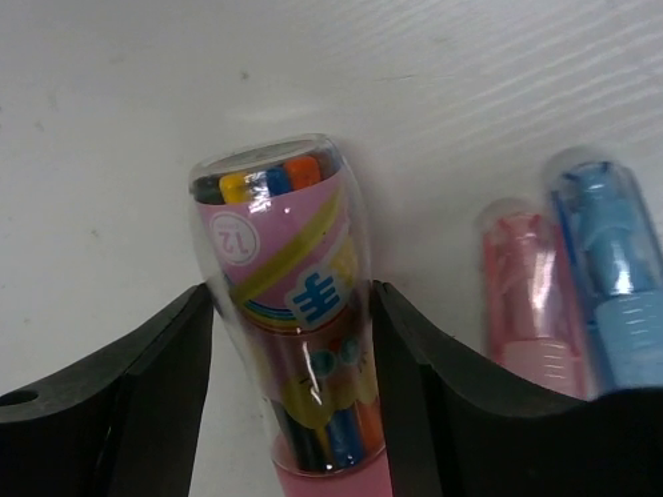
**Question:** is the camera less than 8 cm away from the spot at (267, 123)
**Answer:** no

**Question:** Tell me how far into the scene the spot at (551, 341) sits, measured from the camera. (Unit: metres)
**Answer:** I'd estimate 0.156 m.

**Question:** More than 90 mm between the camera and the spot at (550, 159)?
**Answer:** yes

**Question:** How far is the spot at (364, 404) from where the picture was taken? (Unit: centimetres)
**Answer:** About 15.1 cm from the camera.

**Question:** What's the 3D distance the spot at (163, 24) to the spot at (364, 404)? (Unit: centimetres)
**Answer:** ~13.3 cm

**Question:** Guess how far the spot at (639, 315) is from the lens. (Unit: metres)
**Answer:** The depth is 0.146 m.

